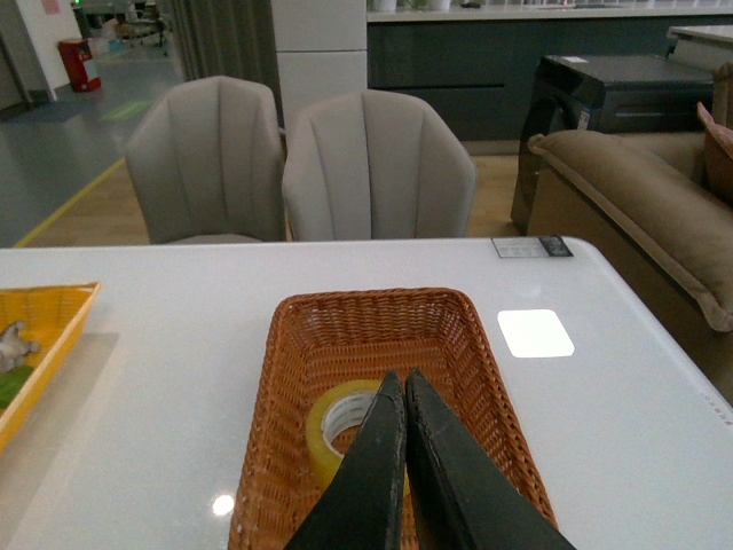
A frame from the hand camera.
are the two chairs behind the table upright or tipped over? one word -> Upright
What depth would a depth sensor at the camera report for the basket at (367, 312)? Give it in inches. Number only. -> 23.1
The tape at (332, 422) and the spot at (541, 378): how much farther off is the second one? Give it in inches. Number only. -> 4.6
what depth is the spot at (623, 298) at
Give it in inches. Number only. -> 28.2
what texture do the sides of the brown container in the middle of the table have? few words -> woven, wicker-like
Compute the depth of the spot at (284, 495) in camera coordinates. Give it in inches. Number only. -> 16.2
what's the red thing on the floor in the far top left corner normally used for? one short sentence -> It looks like fire safety equipment, normally used for putting out fires.
